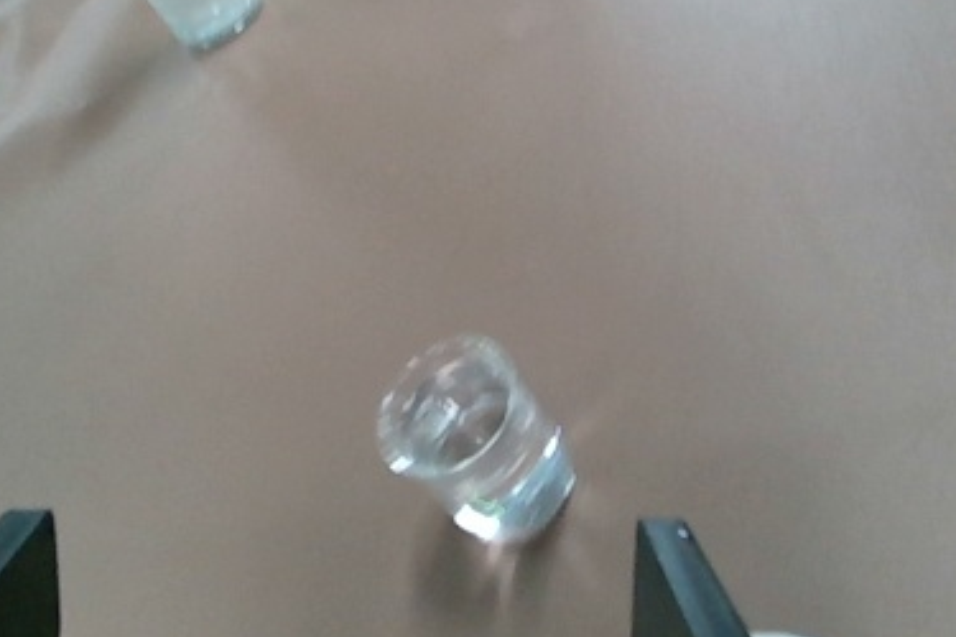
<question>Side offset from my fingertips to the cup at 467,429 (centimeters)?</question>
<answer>2.9 cm right</answer>
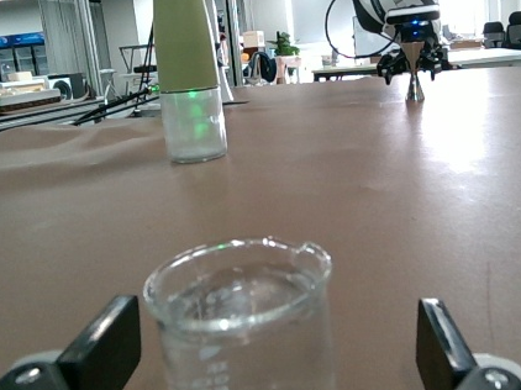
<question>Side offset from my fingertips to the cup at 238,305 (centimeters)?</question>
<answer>1.8 cm left</answer>
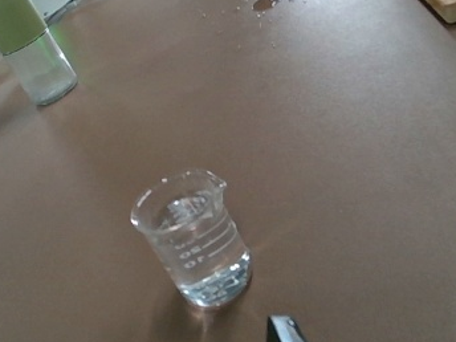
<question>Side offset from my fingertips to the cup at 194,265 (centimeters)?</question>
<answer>3.3 cm right</answer>
